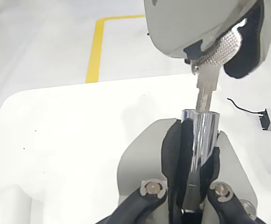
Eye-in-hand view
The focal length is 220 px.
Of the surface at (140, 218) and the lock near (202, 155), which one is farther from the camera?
The lock near (202, 155).

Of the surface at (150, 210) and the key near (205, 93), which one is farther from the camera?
The key near (205, 93).

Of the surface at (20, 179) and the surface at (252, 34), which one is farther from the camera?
The surface at (20, 179).

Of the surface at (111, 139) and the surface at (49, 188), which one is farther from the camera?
The surface at (111, 139).

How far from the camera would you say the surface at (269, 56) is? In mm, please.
1994 mm.

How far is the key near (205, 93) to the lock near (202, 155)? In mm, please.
30 mm.

